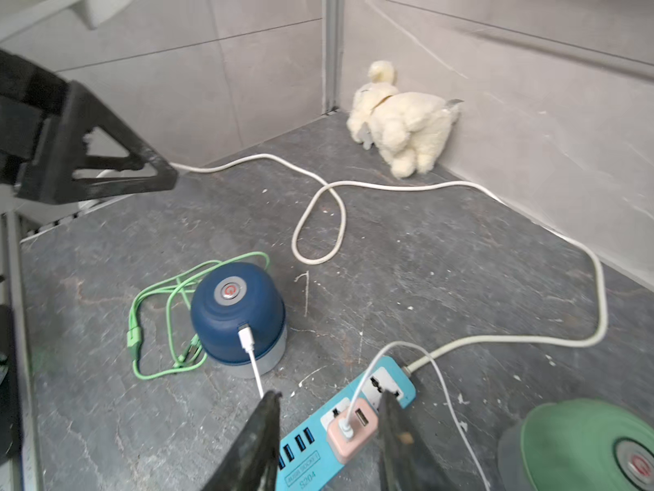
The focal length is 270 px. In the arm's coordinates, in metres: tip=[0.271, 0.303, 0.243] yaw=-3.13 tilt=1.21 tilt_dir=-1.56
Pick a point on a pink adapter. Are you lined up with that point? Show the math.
Pink adapter: pixel (350, 429)
Where the gripper would land if lowered straight down: (326, 473)
Gap right in the picture ≈ 0.018 m
Gap up in the picture ≈ 0.022 m
Picture right, in the arm's axes = (cos(yaw), sin(yaw)) = (cos(-3.13), sin(-3.13)) = (-1.000, -0.012)
Picture up, in the arm's axes = (-sin(yaw), cos(yaw)) = (0.012, -1.000)
Move = gap right × picture right + gap up × picture up = 0.018 × (-1.000, -0.012) + 0.022 × (0.012, -1.000) = (-0.018, -0.022) m
New position = tip + move = (0.271, 0.303) + (-0.018, -0.022) = (0.253, 0.281) m
Length of the move = √((-0.018)² + (-0.022)²) = 0.028 m
Lined up (within 0.02 m)? 0.028 ≥ 0.02, so no
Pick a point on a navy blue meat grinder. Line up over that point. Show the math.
Navy blue meat grinder: pixel (237, 312)
Where the gripper would land if lowered straight down: (326, 473)
Gap right in the picture ≈ -0.084 m
Gap up in the picture ≈ 0.098 m
Picture right, in the arm's axes = (cos(yaw), sin(yaw)) = (cos(-3.13), sin(-3.13)) = (-1.000, -0.012)
Picture up, in the arm's axes = (-sin(yaw), cos(yaw)) = (0.012, -1.000)
Move = gap right × picture right + gap up × picture up = -0.084 × (-1.000, -0.012) + 0.098 × (0.012, -1.000) = (0.085, -0.097) m
New position = tip + move = (0.271, 0.303) + (0.085, -0.097) = (0.356, 0.206) m
Length of the move = √(0.085² + (-0.097)²) = 0.129 m
Lined up before the move (within 0.02 m)? 0.129 ≥ 0.02, so no
